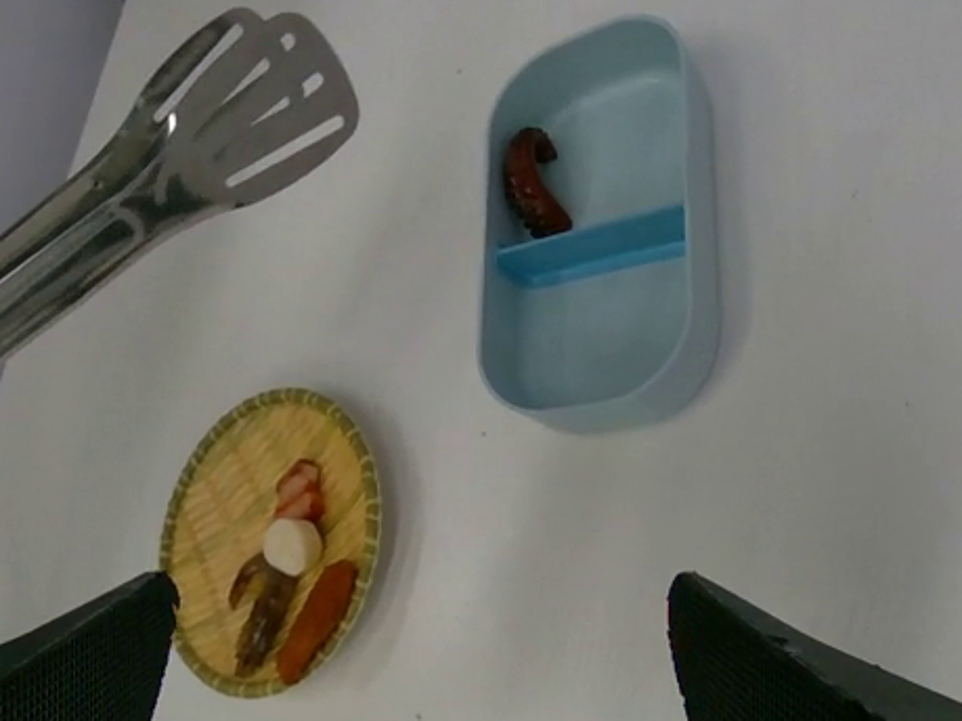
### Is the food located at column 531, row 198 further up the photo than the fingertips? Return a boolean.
true

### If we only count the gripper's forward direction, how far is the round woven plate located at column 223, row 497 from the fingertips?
23.7 cm

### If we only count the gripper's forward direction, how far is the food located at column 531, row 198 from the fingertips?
28.0 cm

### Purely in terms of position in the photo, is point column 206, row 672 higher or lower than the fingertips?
lower

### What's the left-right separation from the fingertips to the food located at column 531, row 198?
5.1 cm right

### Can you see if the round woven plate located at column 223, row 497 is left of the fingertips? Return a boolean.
true

